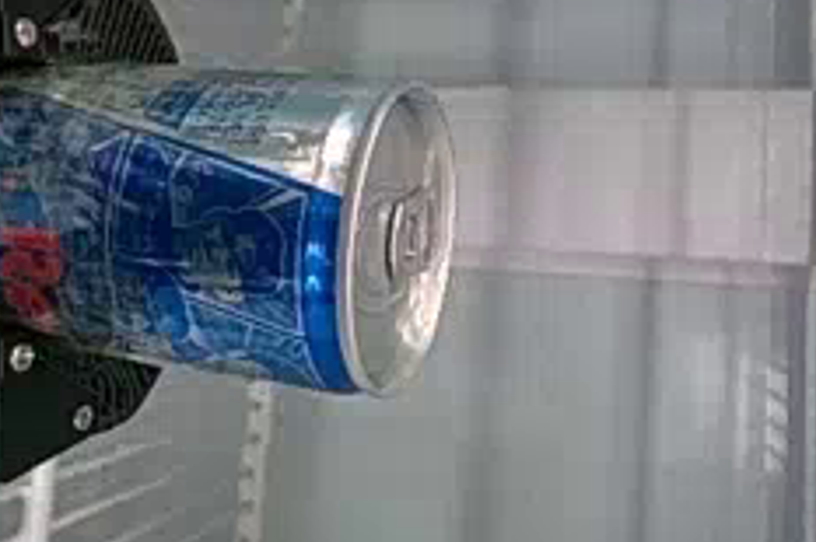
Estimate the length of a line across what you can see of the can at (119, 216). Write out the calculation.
Real size ~ 5.0 cm
Endpoints: (108, 351), (132, 69)
Size in the image = sqrt((132 - 108)**2 + (351 - 69)**2) = 283 px
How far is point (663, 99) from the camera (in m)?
0.37
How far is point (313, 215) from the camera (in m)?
0.11
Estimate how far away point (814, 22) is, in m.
0.38
